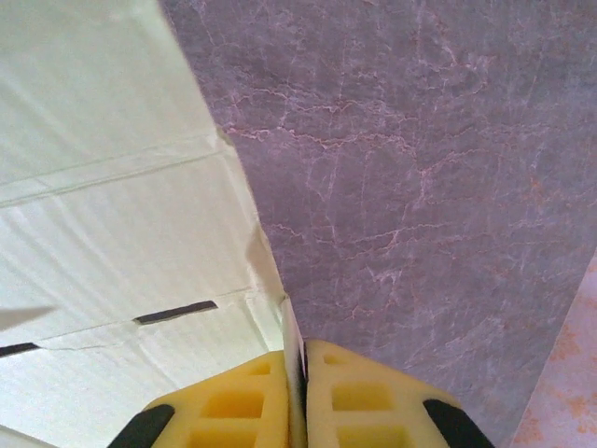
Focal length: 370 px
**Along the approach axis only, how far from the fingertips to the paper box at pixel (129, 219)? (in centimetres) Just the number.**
4.8

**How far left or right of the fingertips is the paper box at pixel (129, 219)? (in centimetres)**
left 6.1

